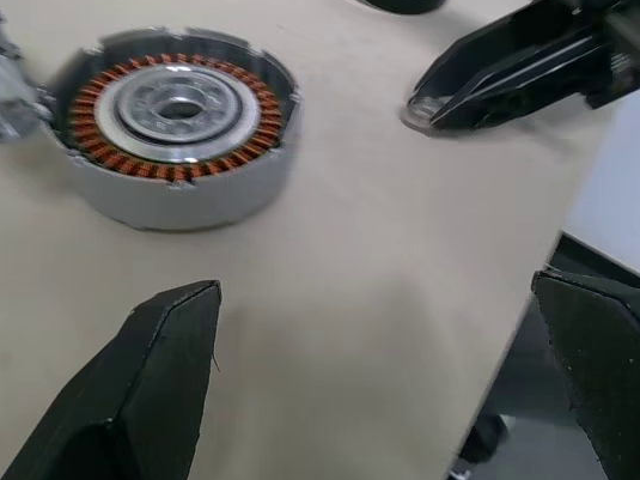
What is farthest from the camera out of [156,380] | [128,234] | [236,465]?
[128,234]

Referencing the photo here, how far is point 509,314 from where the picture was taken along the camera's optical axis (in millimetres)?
171

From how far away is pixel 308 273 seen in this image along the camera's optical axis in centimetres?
16.6

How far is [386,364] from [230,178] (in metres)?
0.08

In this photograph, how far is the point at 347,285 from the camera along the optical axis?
0.543 ft

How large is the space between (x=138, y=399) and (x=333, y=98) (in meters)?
0.18

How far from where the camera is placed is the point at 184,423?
0.08 meters

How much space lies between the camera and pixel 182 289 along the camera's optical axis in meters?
0.09

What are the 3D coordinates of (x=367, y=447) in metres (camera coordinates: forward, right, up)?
(0.135, 0.014, -0.059)

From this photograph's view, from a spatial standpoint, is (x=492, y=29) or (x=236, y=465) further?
(x=492, y=29)

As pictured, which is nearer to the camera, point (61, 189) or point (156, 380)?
point (156, 380)

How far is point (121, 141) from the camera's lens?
0.507ft

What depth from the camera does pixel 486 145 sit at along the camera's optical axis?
22.3 cm

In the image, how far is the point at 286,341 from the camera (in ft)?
0.49

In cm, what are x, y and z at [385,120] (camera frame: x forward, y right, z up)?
(22.1, 3.1, 5.6)

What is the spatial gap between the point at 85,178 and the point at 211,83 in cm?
6.1

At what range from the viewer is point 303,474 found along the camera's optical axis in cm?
12.7

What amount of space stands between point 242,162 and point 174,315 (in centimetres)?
9.0

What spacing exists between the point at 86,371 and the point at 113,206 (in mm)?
99

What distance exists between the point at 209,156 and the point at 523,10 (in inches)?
6.03

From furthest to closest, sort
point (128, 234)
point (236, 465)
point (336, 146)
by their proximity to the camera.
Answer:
1. point (336, 146)
2. point (128, 234)
3. point (236, 465)

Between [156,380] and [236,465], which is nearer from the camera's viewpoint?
[156,380]

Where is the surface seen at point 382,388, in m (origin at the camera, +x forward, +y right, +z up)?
(0.146, 0.019, -0.046)
